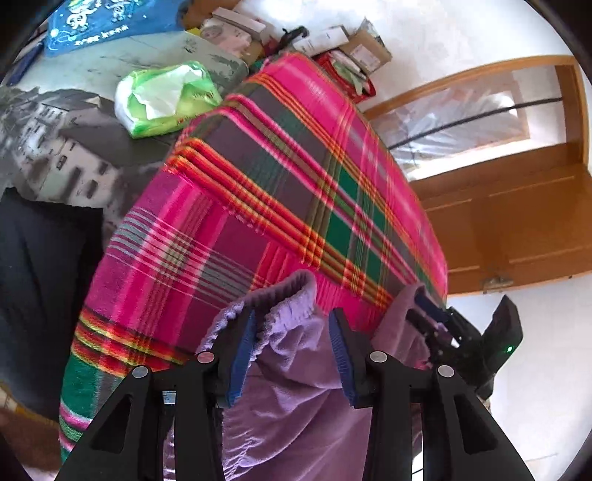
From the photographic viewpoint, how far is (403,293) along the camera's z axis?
0.952ft

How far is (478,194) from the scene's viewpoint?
3.727 ft

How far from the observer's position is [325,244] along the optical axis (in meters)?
0.216

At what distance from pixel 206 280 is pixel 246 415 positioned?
0.091 m

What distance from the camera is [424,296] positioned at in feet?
0.939

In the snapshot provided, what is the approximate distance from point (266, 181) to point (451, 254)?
1337 mm

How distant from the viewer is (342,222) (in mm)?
242

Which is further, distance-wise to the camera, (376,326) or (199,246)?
(376,326)

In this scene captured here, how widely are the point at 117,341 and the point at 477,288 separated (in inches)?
52.40

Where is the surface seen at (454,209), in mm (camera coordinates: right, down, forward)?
(1069, -304, 1247)

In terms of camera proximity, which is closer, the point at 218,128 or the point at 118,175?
the point at 218,128

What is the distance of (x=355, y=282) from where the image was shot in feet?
0.800

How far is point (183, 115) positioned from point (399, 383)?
0.312 metres

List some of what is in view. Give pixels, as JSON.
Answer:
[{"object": "stretchy gathered waistband", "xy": [296, 377]}]

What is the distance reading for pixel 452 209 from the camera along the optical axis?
1.259m

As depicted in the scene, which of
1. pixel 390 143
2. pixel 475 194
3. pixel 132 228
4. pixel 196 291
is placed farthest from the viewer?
pixel 390 143

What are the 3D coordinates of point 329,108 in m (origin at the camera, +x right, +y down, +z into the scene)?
(0.047, -0.203, 0.271)

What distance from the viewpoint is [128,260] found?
10.3 centimetres
